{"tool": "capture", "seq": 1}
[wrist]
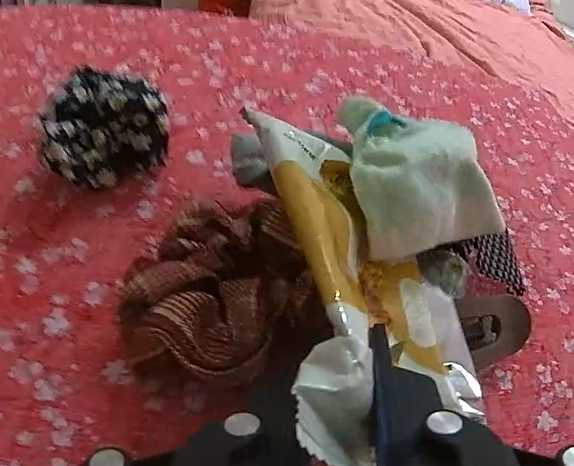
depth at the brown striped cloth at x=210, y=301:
16 centimeters
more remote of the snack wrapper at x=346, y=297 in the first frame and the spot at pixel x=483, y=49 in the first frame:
the spot at pixel x=483, y=49 in the first frame
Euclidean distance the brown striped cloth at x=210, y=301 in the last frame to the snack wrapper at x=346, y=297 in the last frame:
6 centimeters
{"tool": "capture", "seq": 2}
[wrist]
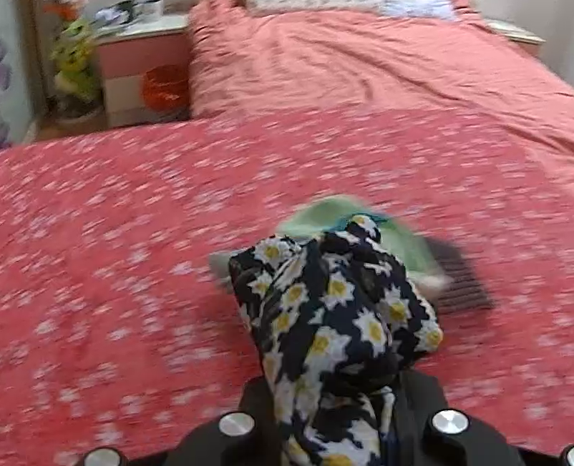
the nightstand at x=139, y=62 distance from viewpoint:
177 centimeters
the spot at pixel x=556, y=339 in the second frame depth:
25 centimeters
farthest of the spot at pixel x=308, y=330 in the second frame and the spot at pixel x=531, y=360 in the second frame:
the spot at pixel x=531, y=360 in the second frame
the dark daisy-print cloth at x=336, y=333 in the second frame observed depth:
8 centimeters
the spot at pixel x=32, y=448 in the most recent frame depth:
19 centimeters
